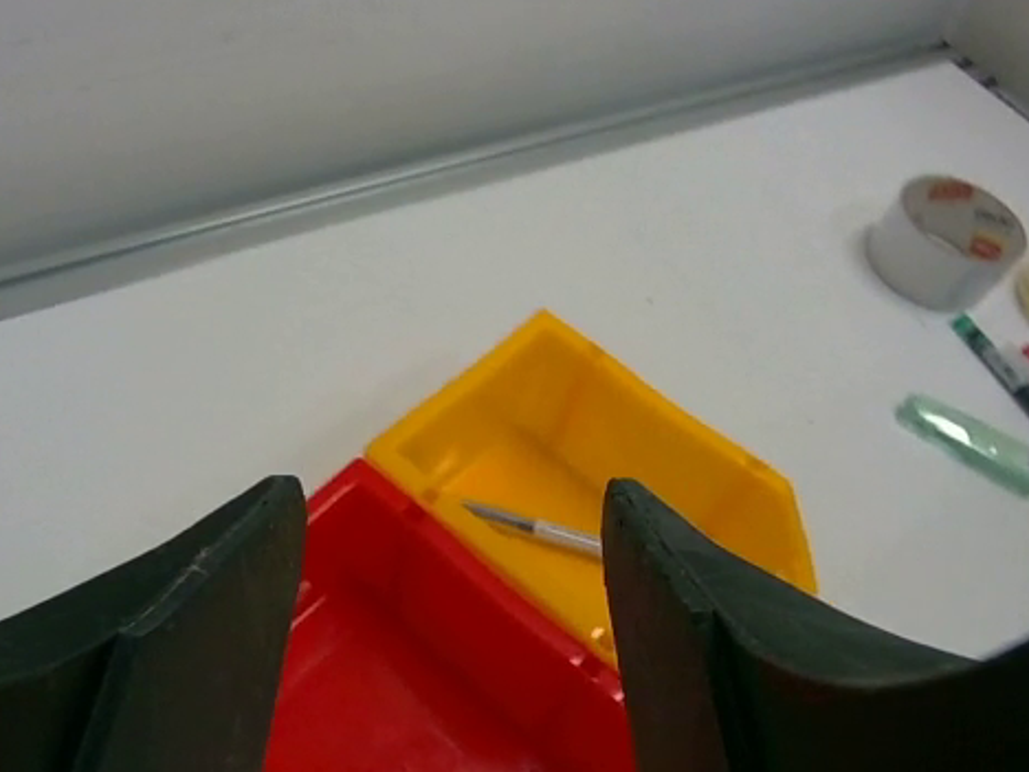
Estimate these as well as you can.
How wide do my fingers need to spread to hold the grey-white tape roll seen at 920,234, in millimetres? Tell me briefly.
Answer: Maybe 77 mm.
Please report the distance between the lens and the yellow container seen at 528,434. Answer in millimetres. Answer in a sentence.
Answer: It's about 450 mm away.
